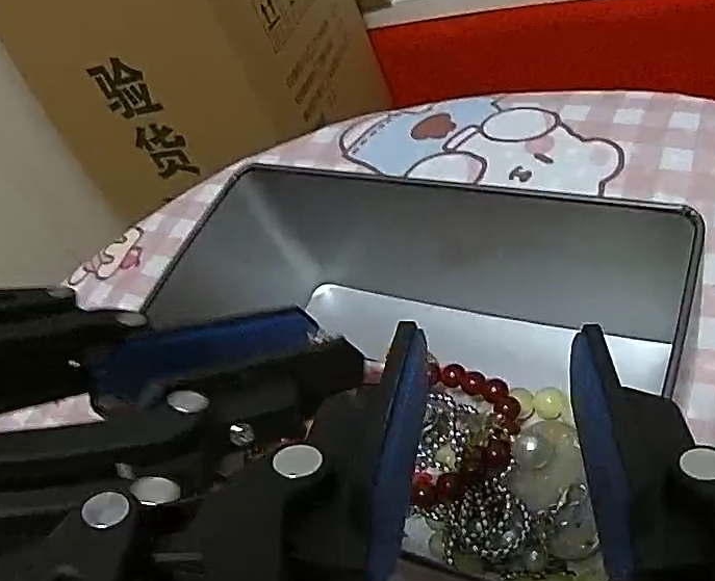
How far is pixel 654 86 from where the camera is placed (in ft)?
3.162

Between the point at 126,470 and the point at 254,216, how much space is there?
0.124 meters

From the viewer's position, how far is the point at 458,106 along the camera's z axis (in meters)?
0.288

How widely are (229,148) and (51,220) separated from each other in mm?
381

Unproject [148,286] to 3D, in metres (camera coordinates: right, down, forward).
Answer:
(-0.099, 0.001, 0.294)

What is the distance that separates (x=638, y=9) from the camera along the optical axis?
2.841 feet

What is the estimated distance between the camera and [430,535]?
0.565 ft

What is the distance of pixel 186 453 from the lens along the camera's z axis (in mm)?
112

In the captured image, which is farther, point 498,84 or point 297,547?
point 498,84

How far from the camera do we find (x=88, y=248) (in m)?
1.087

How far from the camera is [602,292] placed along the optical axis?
0.174m

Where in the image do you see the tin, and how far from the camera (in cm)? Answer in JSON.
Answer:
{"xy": [456, 233], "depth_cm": 18.1}

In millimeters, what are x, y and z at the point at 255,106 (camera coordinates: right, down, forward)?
(-136, -230, 800)

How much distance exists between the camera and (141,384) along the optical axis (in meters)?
0.145

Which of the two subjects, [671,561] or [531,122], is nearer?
[671,561]

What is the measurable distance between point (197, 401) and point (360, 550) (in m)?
0.056

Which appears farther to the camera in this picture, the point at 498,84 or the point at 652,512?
the point at 498,84

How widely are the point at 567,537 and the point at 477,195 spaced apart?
0.094m
